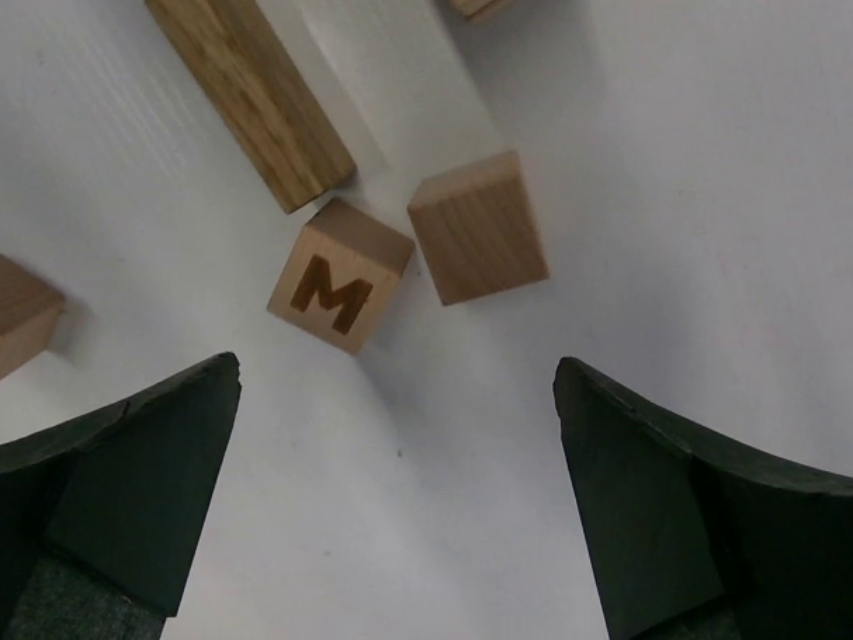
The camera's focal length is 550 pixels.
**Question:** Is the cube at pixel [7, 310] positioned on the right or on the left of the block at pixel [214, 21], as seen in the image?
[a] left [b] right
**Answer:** a

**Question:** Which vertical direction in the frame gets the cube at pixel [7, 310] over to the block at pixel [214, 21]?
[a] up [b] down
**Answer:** a

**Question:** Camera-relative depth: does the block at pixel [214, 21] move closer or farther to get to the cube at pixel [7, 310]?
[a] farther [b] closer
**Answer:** a

